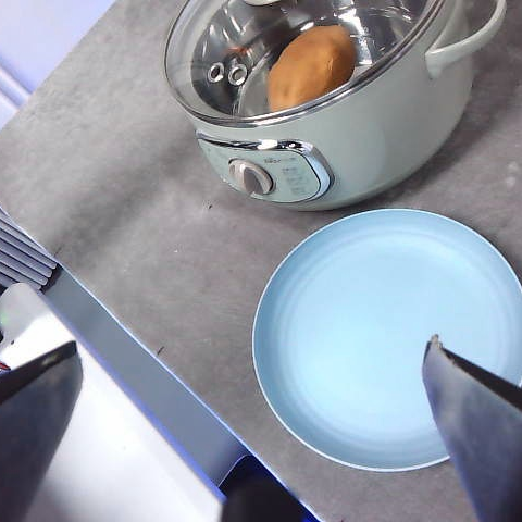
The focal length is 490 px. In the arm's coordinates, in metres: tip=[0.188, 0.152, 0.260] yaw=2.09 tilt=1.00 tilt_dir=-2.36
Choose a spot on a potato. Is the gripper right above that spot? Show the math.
Potato: pixel (311, 65)
Going straight down, the gripper lands at: (391, 491)
Gap right in the picture ≈ -0.003 m
Gap up in the picture ≈ 0.301 m
Picture right, in the arm's axes = (cos(yaw), sin(yaw)) = (cos(2.09), sin(2.09)) = (-0.496, 0.868)
Picture up, in the arm's axes = (-sin(yaw), cos(yaw)) = (-0.868, -0.496)
Move = gap right × picture right + gap up × picture up = -0.003 × (-0.496, 0.868) + 0.301 × (-0.868, -0.496) = (-0.260, -0.152) m
New position = tip + move = (0.188, 0.152) + (-0.260, -0.152) = (-0.072, 0.000) m
Distance to move = √((-0.260)² + (-0.152)²) = 0.301 m
Lined up (within 0.02 m)? 0.301 ≥ 0.02, so no
